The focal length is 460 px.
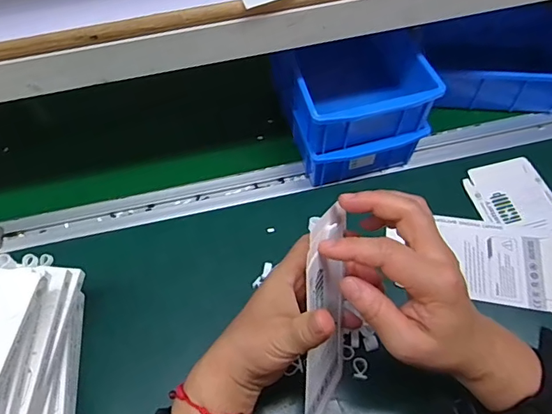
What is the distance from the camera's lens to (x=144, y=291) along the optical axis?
0.484 meters

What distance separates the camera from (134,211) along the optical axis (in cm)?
52.7

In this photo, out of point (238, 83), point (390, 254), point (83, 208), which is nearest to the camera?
point (390, 254)

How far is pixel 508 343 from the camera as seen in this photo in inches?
13.69

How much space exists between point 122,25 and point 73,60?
3.00 inches

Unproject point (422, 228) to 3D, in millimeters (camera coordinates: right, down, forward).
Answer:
(96, 14, 316)

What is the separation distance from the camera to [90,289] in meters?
0.470

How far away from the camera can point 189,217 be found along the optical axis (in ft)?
1.690

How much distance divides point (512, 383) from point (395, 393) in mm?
110

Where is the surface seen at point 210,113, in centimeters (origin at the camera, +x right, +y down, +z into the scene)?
(-9.6, -13.7, 66.6)

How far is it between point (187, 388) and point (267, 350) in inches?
2.92

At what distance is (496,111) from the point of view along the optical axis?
58.7 centimetres

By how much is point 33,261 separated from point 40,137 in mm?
507

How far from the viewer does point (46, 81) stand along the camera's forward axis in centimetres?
37.5

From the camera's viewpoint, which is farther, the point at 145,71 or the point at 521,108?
the point at 521,108

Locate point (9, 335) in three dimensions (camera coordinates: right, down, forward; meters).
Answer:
(-0.192, 0.092, 0.326)

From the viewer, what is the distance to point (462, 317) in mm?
307

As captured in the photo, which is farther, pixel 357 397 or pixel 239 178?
pixel 239 178

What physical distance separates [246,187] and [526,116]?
0.358 m

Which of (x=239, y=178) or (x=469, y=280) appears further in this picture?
(x=239, y=178)

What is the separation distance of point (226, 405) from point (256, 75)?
1.449 ft

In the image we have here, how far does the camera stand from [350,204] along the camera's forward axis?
0.323m

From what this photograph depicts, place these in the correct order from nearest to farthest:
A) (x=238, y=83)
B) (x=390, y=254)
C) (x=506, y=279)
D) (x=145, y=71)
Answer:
(x=390, y=254)
(x=145, y=71)
(x=506, y=279)
(x=238, y=83)
